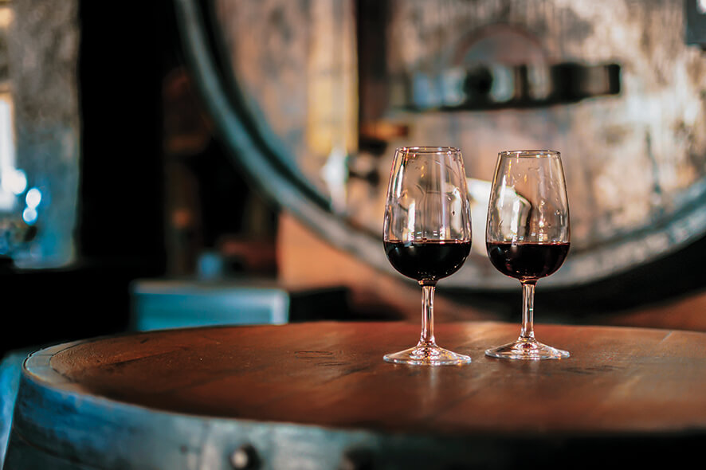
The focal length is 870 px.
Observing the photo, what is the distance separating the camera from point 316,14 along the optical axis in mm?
1877

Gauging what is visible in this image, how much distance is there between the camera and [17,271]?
2.01 m

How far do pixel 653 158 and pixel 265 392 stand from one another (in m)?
1.08

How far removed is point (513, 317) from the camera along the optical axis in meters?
1.71

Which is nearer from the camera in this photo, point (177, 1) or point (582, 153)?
point (582, 153)

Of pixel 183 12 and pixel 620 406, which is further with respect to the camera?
pixel 183 12

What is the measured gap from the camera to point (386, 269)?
1741mm

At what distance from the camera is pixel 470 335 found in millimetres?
1042

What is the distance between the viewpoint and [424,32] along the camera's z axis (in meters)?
1.76

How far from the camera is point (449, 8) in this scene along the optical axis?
1728 mm

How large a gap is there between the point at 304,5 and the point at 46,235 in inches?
38.8

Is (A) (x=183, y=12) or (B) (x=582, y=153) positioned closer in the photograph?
(B) (x=582, y=153)

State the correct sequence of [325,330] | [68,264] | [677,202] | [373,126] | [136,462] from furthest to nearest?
[68,264], [373,126], [677,202], [325,330], [136,462]

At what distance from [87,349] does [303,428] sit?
1.39ft

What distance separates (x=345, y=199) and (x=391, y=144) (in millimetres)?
150

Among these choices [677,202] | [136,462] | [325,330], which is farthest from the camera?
[677,202]

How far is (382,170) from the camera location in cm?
181

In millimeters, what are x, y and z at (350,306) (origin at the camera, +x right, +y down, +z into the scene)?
(-6, 155, 1899)

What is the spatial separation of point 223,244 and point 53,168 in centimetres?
109

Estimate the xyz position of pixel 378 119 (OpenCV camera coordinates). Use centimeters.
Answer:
(5, -24, 181)

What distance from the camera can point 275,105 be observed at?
1.93 metres

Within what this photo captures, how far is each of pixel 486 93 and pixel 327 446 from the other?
1.24 meters

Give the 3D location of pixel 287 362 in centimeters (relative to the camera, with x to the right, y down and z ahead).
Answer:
(-6, 12, 81)
